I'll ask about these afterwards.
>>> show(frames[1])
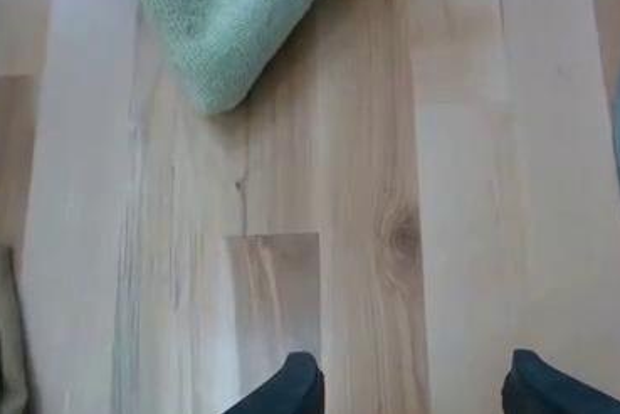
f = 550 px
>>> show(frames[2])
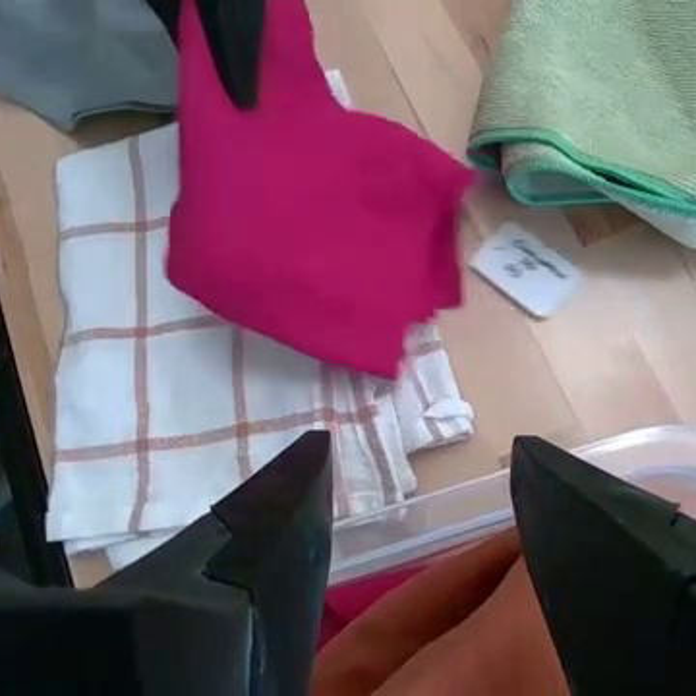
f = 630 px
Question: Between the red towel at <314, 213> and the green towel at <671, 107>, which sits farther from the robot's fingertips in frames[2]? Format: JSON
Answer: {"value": "green towel"}

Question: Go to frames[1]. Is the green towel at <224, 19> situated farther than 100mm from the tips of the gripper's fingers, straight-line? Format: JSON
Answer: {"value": true}

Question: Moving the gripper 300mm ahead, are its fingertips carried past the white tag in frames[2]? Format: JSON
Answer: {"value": true}

